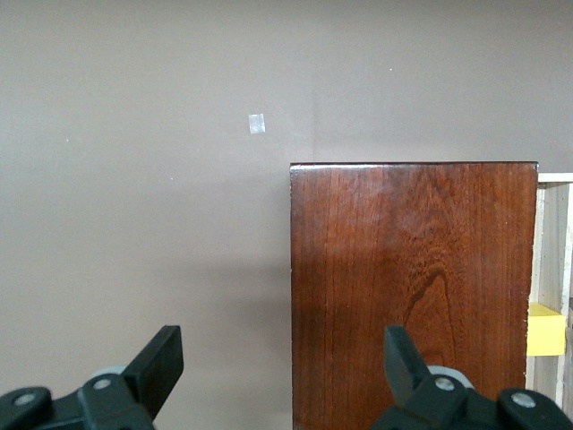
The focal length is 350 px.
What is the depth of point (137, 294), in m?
0.591
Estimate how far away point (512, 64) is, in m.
0.540
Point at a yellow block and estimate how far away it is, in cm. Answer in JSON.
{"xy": [546, 324], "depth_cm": 41.1}
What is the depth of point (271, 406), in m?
0.605
